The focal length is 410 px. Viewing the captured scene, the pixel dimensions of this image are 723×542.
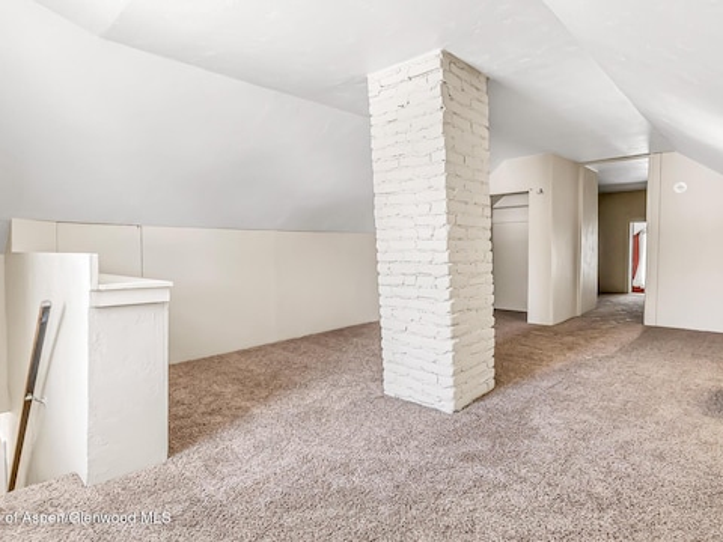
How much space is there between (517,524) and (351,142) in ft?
12.8

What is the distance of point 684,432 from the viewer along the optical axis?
2.52 metres

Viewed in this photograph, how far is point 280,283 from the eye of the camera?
18.2 ft

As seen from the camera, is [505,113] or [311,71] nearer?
[311,71]

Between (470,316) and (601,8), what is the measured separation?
2.03 m

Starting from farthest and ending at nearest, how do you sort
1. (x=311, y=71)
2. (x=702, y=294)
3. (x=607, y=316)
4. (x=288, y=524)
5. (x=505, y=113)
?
(x=607, y=316), (x=702, y=294), (x=505, y=113), (x=311, y=71), (x=288, y=524)

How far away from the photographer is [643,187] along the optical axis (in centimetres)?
926

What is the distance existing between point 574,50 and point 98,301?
10.7ft

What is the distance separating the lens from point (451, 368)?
290cm

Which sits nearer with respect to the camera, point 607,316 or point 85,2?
point 85,2

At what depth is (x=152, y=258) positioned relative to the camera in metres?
4.39

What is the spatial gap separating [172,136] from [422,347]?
2.71 metres

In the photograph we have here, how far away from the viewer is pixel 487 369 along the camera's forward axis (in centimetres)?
331

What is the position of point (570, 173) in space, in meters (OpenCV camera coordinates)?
(3.28, -1.52, 6.37)

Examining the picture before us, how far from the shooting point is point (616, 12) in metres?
1.82

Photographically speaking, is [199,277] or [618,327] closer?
[199,277]

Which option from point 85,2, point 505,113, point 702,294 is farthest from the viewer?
point 702,294

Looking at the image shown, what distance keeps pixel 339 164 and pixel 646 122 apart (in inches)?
128

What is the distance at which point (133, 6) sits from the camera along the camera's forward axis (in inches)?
95.8

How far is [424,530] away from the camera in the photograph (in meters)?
1.72

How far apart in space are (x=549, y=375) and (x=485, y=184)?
6.00 feet

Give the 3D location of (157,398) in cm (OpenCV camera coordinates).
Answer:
(-114, 71, 234)

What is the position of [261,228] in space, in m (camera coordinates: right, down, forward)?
(-1.26, -0.54, 5.25)
